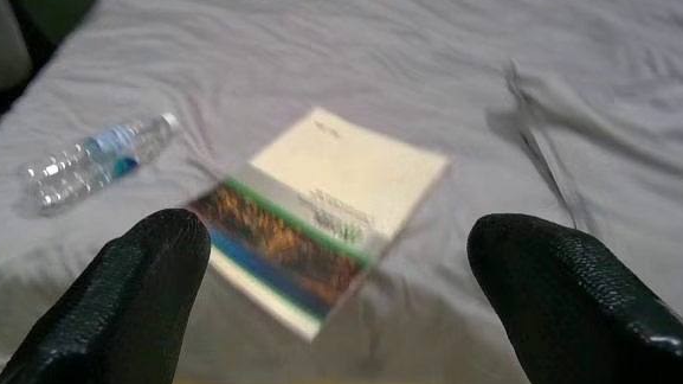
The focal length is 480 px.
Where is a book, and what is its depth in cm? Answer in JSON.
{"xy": [300, 224], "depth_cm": 53.2}
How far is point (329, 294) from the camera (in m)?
0.470
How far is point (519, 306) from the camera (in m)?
0.086
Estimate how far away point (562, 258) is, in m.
0.072
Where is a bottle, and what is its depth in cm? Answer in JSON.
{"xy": [57, 181], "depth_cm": 56.7}
